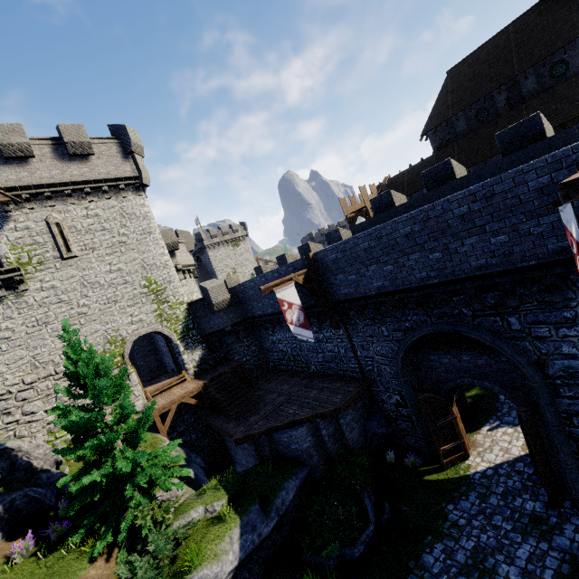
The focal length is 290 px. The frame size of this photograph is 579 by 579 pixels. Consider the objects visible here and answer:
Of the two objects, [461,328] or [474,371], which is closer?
[461,328]

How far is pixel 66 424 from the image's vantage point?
967cm

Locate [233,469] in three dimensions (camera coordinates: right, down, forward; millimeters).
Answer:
(-2504, 8124, 13031)

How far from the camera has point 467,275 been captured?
9195 millimetres

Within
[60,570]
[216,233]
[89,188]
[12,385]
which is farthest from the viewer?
[216,233]

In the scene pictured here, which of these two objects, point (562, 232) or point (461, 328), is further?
point (461, 328)

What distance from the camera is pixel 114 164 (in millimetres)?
19172

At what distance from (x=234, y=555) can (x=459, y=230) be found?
40.8ft

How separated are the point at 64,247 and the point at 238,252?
43465 mm

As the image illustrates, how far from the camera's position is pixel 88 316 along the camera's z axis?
17344mm

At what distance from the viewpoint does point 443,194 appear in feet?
40.5

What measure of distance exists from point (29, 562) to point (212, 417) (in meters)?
9.06

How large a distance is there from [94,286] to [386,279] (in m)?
17.0

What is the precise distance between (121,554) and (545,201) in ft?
53.2

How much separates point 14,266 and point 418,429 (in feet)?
72.1

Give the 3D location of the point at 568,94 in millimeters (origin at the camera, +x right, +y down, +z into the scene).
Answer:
(22731, -15878, 23578)

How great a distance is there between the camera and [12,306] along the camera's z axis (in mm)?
15508

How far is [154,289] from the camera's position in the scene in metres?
19.7

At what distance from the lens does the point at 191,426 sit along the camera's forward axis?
18.8m

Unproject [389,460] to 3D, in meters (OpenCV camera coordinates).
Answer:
(4.70, 8.06, 13.62)

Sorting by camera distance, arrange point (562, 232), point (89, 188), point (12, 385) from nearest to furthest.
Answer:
1. point (562, 232)
2. point (12, 385)
3. point (89, 188)

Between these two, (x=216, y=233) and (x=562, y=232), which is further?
(x=216, y=233)

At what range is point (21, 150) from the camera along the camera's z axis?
53.1 feet
